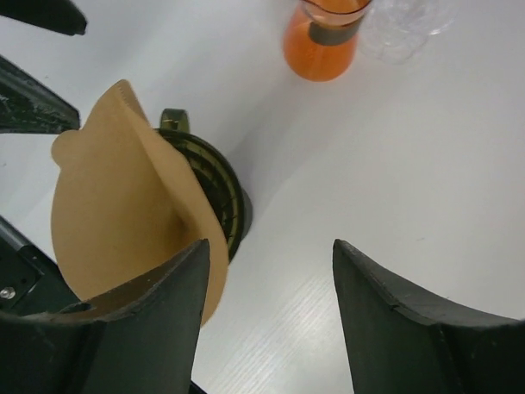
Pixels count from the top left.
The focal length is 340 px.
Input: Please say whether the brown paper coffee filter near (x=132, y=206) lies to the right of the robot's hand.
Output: no
